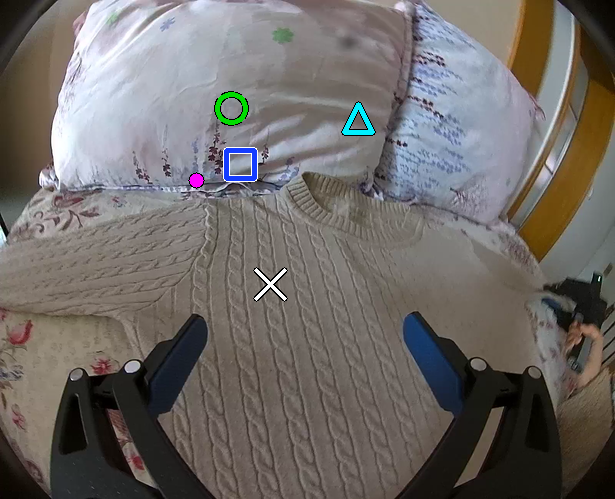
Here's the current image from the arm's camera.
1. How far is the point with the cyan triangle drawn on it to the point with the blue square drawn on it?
16.0cm
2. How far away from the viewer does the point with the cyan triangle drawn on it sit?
26.7cm
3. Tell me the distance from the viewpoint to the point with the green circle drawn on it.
20.1cm
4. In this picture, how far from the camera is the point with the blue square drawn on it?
25.0cm
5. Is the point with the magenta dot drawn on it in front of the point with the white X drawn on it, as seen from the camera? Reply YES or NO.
NO
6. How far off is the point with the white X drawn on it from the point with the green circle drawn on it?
18.1cm
